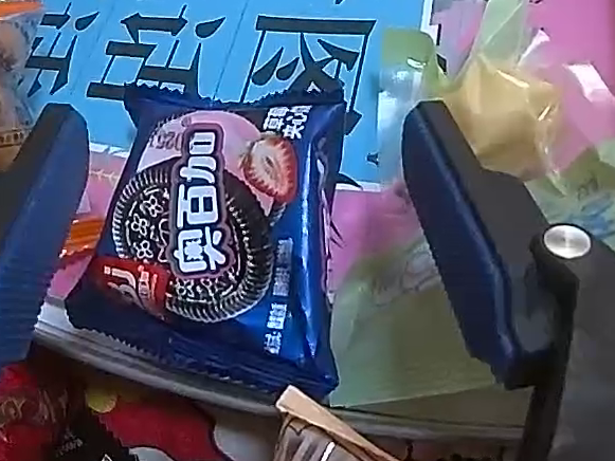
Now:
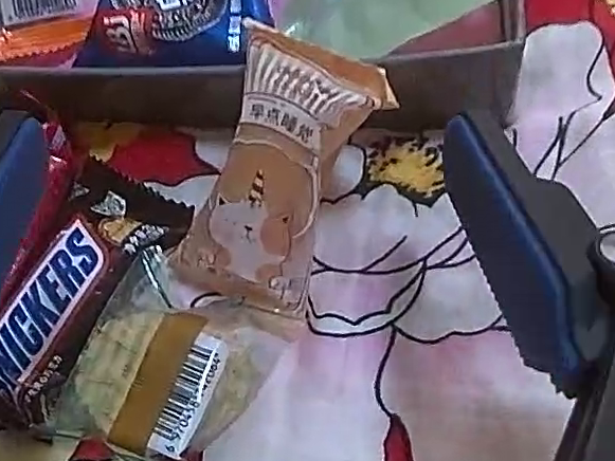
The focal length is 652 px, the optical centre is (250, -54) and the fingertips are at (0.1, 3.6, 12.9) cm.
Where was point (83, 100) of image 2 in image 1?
[75, 359]
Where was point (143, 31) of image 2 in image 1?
[154, 297]
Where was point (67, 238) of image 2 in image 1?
out of view
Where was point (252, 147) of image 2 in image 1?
out of view
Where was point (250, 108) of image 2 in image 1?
out of view
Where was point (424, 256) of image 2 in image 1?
out of view
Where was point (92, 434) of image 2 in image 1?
out of view
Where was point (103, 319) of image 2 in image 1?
out of view
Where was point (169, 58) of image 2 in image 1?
[185, 351]
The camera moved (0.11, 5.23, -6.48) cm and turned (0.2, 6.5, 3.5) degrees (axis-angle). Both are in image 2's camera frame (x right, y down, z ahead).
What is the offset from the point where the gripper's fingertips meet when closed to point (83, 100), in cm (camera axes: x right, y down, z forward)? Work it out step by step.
In image 1: (75, 359)
Lens distortion: too large to triangulate
Depth ≈ 18.3 cm
Right of the camera ≈ -4.9 cm
Down from the camera ≈ 4.5 cm
Offset = (right, down, depth) − fingertips = (-4.9, 4.5, 18.3) − (0.1, 3.6, 12.9) = (-5.0, 0.9, 5.4) cm
Between the fingers? no
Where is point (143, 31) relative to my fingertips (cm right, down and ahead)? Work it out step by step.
In image 1: (154, 297)
Lens distortion: too large to triangulate
Depth ≈ 18.5 cm
Right of the camera = (x − centre x) × depth / focal length = (143 − 250) × 18.5 / 652 = -3.0 cm
Down from the camera = (y − centre y) × depth / focal length = (31 − (-54)) × 18.5 / 652 = 2.4 cm
Offset = (right, down, depth) − fingertips = (-3.0, 2.4, 18.5) − (0.1, 3.6, 12.9) = (-3.1, -1.2, 5.6) cm
Between the fingers? no
